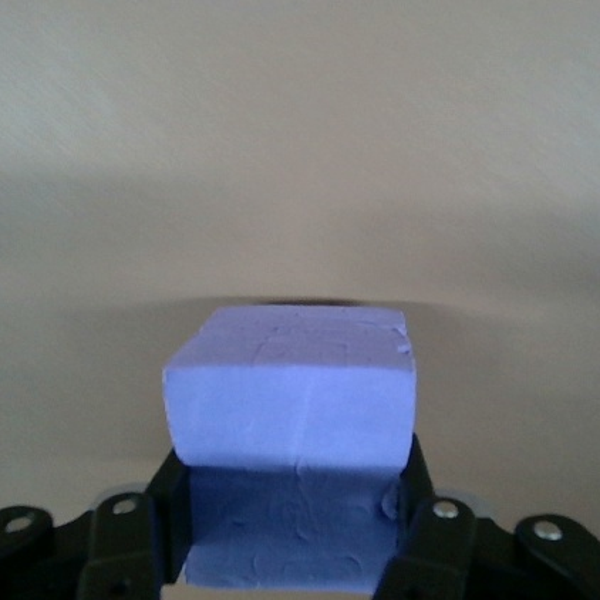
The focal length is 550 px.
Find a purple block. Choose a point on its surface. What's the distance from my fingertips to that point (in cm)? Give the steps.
Where the fingertips would meet: pixel (299, 476), depth: about 16.4 cm
Purple block: pixel (290, 400), depth: about 12.1 cm
Ahead = object depth - fingertip depth = 12.1 - 16.4 = -4.3 cm
Right of the fingertips: about 0.1 cm
Down from the fingertips: about -3.3 cm
Distance = sqrt(ahead^2 + right^2 + down^2) = sqrt((-4.3)^2 + 0.1^2 + (-3.3)^2) = 5.4 cm
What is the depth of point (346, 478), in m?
0.125
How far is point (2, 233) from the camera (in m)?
0.196
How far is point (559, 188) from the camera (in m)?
0.196
